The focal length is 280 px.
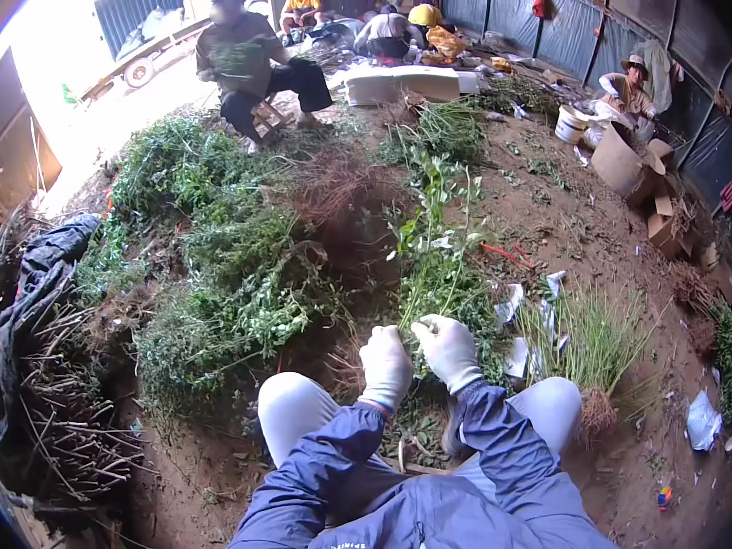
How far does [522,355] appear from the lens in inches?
35.94

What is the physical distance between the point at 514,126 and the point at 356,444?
8.071 ft

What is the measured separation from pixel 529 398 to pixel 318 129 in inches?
70.51

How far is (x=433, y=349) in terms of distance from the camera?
0.42 meters

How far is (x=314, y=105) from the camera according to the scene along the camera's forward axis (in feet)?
5.13

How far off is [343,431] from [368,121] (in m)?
1.87

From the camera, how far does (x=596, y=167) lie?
1.68 m

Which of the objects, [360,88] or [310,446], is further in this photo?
[360,88]

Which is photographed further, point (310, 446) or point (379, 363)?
point (379, 363)

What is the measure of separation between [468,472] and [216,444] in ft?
2.89

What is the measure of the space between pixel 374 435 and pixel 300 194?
770 mm

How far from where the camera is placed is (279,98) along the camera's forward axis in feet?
6.78

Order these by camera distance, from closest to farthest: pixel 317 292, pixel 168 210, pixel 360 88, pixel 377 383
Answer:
pixel 377 383 < pixel 317 292 < pixel 168 210 < pixel 360 88

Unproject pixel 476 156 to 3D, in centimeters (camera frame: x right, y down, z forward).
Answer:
(67.0, -72.1, 151.1)

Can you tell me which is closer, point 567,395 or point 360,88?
point 567,395

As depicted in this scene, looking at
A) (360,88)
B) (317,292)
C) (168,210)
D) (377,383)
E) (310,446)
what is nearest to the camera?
(310,446)

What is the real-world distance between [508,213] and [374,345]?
116.3 cm

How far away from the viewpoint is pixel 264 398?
0.47 meters

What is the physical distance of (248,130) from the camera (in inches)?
53.91

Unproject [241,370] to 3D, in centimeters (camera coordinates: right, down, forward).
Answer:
(-44.8, 34.1, 89.5)

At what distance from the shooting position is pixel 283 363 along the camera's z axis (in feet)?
2.87

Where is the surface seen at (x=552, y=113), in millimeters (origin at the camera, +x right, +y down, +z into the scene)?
(1733, -1522, 1872)

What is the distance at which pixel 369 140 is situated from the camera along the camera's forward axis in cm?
163.0
